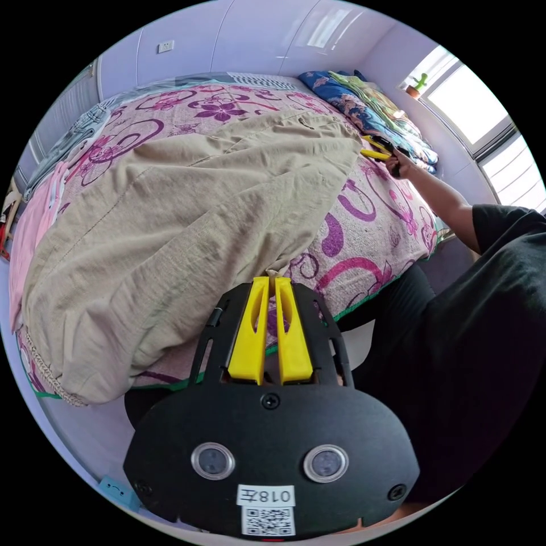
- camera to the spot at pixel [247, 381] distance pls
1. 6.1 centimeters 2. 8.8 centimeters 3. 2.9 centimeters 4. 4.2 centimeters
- 1
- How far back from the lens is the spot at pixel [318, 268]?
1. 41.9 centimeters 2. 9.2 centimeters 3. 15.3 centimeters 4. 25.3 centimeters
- 4
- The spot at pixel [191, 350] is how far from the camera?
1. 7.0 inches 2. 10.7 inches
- 1
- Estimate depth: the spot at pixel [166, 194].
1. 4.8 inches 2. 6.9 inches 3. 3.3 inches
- 2
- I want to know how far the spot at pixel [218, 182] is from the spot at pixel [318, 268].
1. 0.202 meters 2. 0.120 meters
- 1
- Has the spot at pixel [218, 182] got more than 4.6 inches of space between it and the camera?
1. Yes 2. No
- 1
